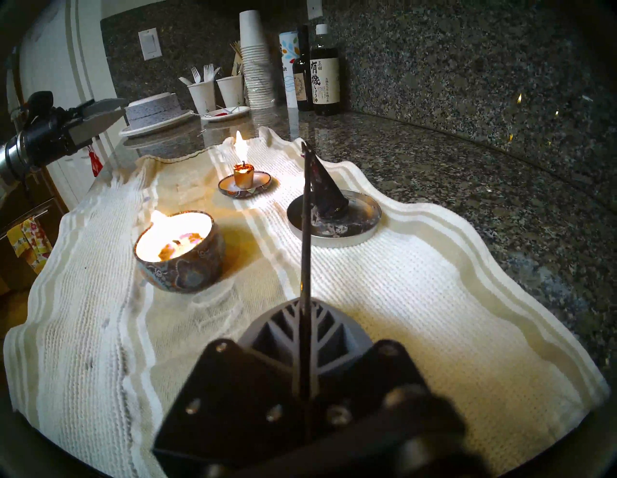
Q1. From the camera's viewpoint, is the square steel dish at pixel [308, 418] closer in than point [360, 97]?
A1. I don't see any square steel dish in this image.

